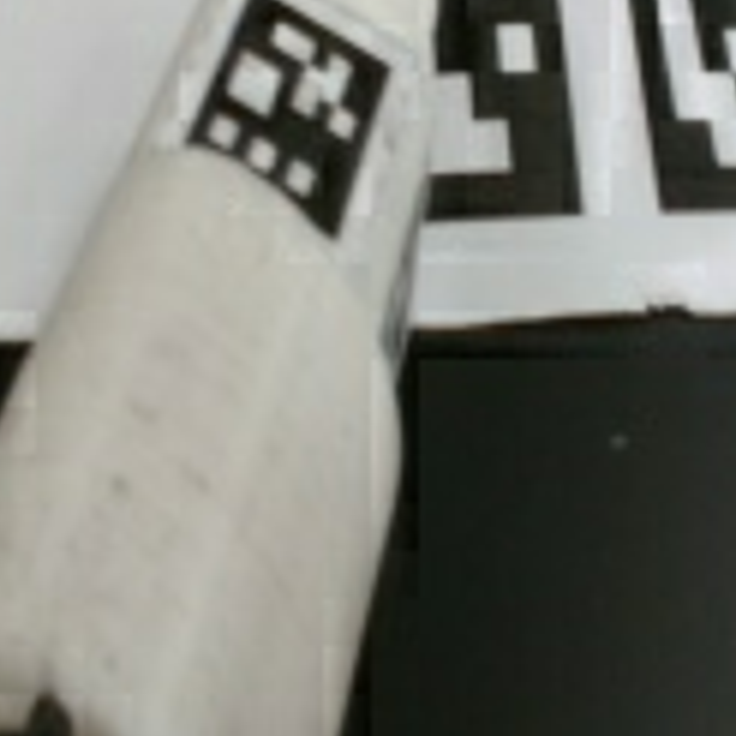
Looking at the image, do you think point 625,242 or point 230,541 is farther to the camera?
point 625,242

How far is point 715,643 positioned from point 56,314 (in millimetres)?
94

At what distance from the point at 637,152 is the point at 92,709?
0.367ft

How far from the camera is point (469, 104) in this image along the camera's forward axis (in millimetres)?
162

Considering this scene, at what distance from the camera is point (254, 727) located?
0.09 m

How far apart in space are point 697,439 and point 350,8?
0.07m

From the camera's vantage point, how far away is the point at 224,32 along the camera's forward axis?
0.12 m

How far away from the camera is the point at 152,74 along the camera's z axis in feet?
0.53

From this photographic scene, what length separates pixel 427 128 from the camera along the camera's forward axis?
0.399 ft

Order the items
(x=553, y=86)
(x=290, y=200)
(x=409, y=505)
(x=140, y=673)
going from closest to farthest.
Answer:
(x=140, y=673)
(x=290, y=200)
(x=409, y=505)
(x=553, y=86)

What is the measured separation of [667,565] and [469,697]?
0.107 ft

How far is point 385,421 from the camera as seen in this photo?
4.20 inches

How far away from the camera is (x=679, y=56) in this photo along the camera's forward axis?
0.17 metres

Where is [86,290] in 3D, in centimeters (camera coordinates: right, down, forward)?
(-3.0, -0.5, 10.2)

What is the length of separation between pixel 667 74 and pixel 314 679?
0.345 feet

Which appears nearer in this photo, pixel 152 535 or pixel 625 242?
pixel 152 535

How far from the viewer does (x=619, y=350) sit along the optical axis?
5.89 inches

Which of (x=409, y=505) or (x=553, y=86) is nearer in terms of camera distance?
(x=409, y=505)

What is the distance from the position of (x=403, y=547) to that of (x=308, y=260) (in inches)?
1.70

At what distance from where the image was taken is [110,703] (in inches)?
3.21

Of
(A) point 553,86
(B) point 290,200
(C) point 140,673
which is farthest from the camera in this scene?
(A) point 553,86

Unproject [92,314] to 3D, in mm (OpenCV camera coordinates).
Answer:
(-28, -3, 99)

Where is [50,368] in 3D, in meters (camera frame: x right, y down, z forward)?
(-0.032, 0.000, 0.098)
